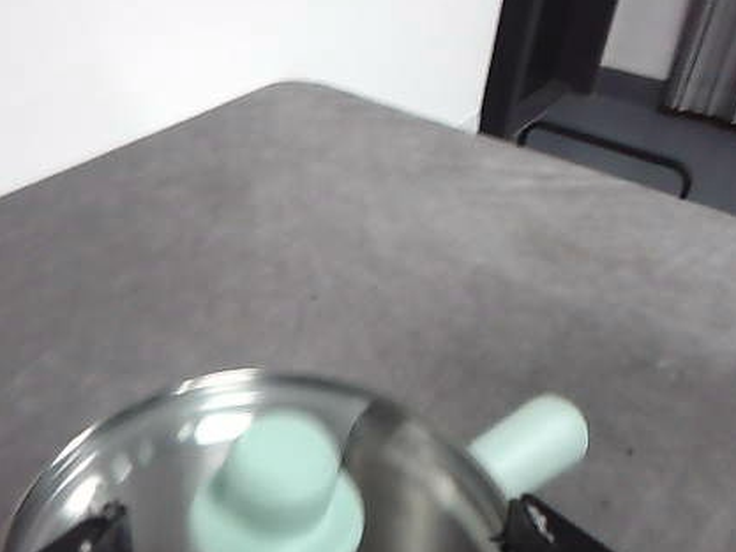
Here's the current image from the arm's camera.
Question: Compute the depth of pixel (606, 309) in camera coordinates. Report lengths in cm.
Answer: 63.2 centimetres

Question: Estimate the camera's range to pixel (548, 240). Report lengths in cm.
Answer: 71.2 centimetres

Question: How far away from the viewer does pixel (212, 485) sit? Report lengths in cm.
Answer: 22.9 centimetres

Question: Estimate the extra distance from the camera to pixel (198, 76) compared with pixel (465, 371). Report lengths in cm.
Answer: 29.5 centimetres

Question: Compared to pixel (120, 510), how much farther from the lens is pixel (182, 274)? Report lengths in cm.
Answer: 48.4 centimetres

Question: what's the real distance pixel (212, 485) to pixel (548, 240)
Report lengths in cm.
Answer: 53.1 centimetres

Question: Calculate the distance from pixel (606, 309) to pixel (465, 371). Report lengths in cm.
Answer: 14.8 centimetres

